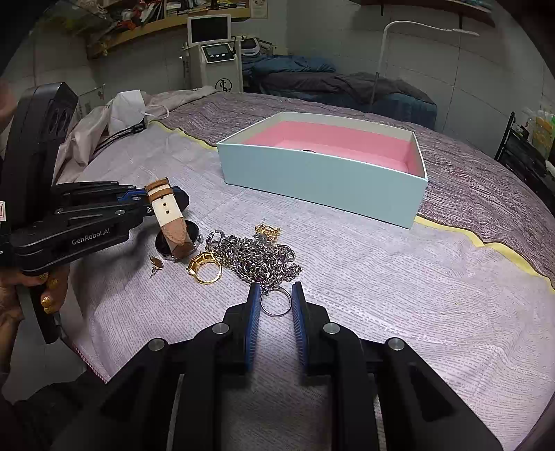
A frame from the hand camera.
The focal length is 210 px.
Operator: How far would I have to move to get from the little earring at (155,265) to the cloth at (399,312) in a straight line, in millimetres? Roughly is fine. Digits only.
Robot: 176
Operator: I'd like the distance from the camera to the small gold ornament at (266,231). In millimetres, please. Roughly is fine. Digits only.
Robot: 158
Operator: is the camera less than 200 mm away from the cloth at (399,312)
(yes/no)
Robot: Yes
Operator: depth from camera for point (301,54)
In millimetres, please. Roughly is fine. Digits only.
Robot: 1846
Operator: Depth estimate for the box at (323,180), please. In millimetres, please. Roughly is fine. Digits only.
Robot: 171
